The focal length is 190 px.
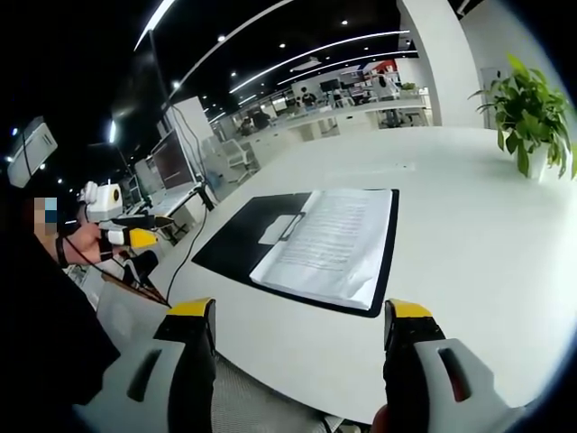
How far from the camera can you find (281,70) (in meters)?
4.195

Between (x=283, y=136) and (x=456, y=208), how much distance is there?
2.636m

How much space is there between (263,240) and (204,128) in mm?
4784

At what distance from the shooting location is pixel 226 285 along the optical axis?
34.7 cm

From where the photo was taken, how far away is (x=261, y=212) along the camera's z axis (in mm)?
555

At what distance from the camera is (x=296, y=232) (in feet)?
1.304

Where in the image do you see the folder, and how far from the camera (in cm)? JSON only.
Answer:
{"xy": [244, 235], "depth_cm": 47.9}

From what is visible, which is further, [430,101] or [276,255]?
[430,101]

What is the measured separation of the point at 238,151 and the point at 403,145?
3.085 metres

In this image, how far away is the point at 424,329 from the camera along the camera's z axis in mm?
77

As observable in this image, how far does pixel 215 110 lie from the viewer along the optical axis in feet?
13.473

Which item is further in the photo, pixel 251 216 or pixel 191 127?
pixel 191 127

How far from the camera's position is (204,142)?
351.3cm

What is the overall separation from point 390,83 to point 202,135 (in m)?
4.646

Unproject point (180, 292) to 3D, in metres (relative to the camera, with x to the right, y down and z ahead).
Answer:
(-0.274, 0.172, 0.372)

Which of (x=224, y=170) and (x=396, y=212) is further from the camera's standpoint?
(x=224, y=170)

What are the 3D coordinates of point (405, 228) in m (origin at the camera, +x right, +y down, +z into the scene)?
(0.198, 0.014, 0.305)

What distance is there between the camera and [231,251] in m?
0.443
